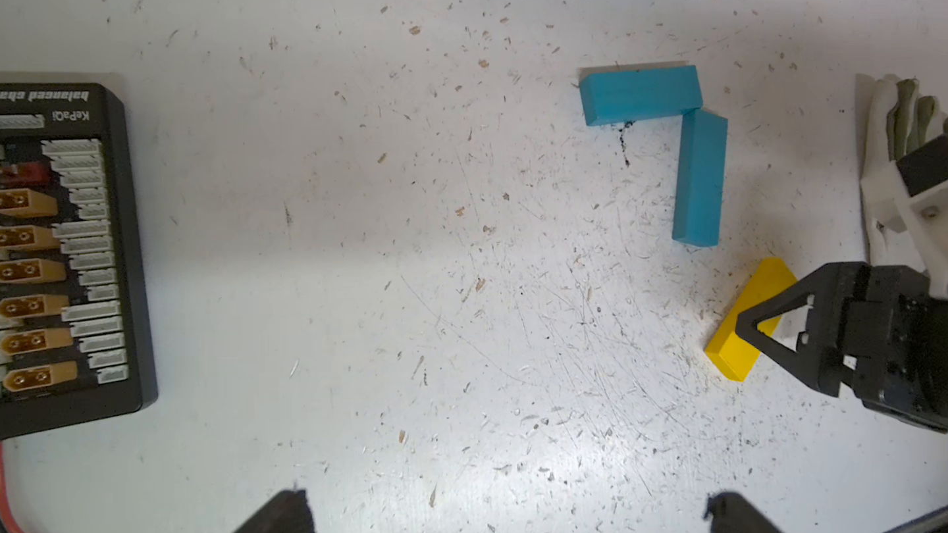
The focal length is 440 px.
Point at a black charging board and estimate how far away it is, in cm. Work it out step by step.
Location: (18, 149)
Opposite edges: (11, 83), (52, 428)
Size in the image = sqrt((52 - 11)^2 + (428 - 83)^2) = 347 px
Actual size ≈ 14.2 cm
Distance from the camera = focal length * actual size / size in the image = 440 * 14.2 / 347 = 18.0 cm
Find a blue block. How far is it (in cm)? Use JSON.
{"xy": [636, 95], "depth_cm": 30.4}
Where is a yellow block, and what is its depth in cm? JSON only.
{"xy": [733, 355], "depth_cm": 31.9}
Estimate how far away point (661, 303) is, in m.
0.318
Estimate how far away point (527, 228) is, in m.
0.288
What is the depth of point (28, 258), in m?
0.195
